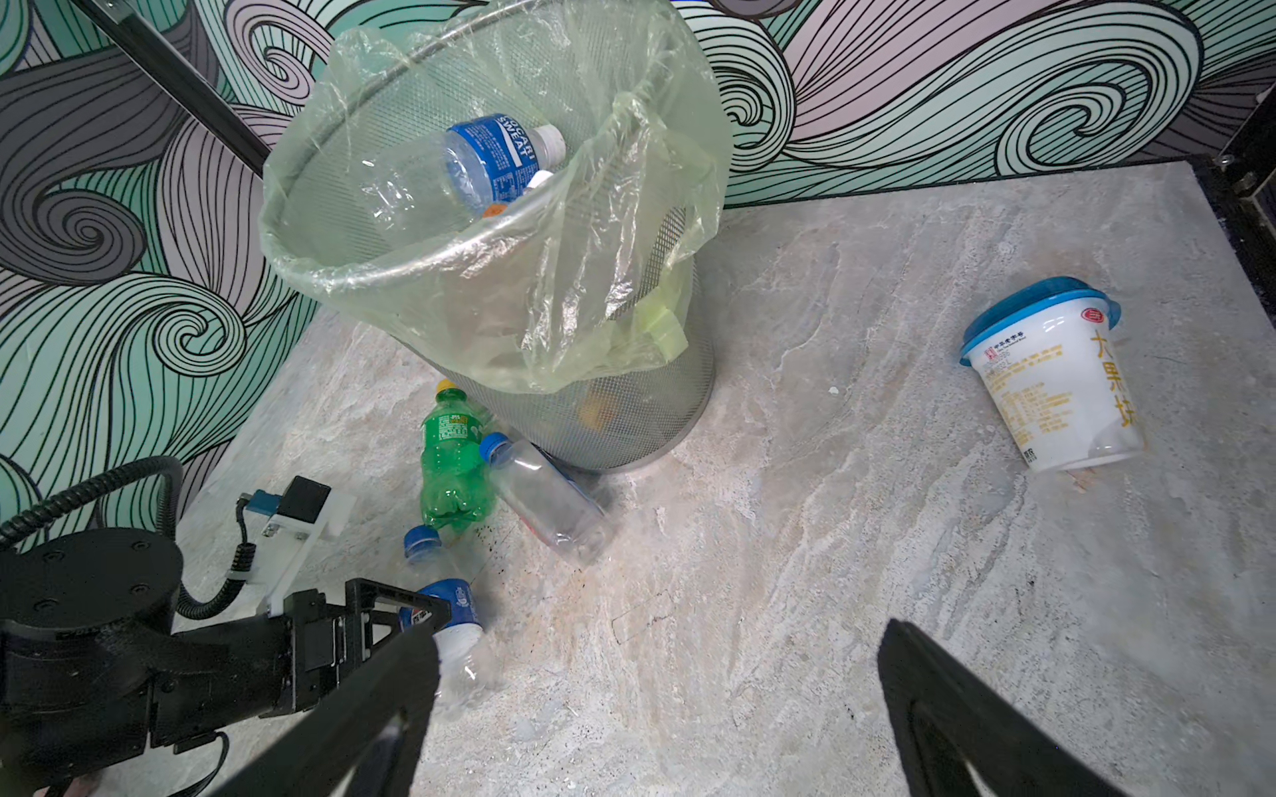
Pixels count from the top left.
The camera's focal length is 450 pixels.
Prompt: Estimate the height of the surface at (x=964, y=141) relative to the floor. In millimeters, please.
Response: Roughly 23 mm.

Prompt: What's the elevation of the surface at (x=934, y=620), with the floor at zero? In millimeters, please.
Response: Roughly 0 mm.

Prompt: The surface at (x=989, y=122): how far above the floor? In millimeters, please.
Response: Roughly 40 mm.

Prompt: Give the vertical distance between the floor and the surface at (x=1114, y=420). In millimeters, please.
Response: Roughly 65 mm.

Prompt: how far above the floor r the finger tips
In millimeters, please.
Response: Roughly 284 mm.

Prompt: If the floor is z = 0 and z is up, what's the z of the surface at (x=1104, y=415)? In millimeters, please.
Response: Roughly 65 mm.

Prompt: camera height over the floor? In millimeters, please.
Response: Roughly 386 mm.

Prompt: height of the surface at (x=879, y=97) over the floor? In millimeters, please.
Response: Roughly 82 mm.

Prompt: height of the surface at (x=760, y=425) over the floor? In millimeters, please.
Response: Roughly 0 mm.

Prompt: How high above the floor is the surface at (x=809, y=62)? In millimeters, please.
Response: Roughly 127 mm.

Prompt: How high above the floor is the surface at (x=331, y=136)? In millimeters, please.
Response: Roughly 278 mm.

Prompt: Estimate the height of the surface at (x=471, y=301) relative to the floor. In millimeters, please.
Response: Roughly 263 mm.

